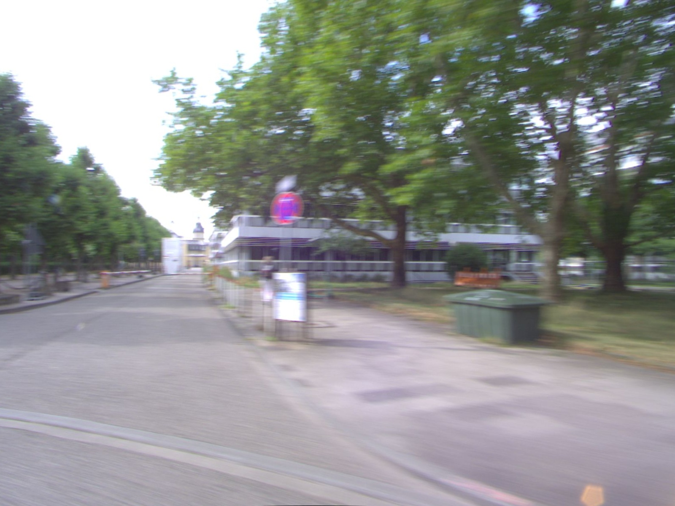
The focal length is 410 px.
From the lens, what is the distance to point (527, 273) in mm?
40581

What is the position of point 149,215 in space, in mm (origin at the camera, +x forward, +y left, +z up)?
(71234, 33205, 6371)

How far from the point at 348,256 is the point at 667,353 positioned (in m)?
31.1

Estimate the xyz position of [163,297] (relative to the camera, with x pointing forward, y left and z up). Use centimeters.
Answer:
(1875, 812, -198)

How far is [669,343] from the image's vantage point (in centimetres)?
754

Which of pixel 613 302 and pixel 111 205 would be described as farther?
pixel 111 205

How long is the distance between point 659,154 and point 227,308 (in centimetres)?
2210

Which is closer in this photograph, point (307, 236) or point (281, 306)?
point (281, 306)

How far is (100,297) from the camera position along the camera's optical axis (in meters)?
18.1

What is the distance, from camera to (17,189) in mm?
18202

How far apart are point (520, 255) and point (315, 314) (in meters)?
37.8

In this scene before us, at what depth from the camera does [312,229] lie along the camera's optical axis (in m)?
36.5

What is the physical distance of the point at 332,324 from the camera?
32.9ft

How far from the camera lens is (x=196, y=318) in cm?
1145

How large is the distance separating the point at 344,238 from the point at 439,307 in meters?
19.1

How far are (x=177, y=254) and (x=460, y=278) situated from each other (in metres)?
49.2

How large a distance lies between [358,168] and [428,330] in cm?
450

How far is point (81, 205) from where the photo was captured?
83.0ft

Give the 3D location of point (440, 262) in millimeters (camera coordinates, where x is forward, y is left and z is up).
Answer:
(40361, -9821, -882)

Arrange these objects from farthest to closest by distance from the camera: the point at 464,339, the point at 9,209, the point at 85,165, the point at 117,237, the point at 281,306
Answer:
the point at 117,237
the point at 85,165
the point at 9,209
the point at 281,306
the point at 464,339

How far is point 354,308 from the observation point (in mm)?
13778

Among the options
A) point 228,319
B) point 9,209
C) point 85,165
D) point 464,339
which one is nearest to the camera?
point 464,339

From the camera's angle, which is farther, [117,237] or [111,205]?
[117,237]
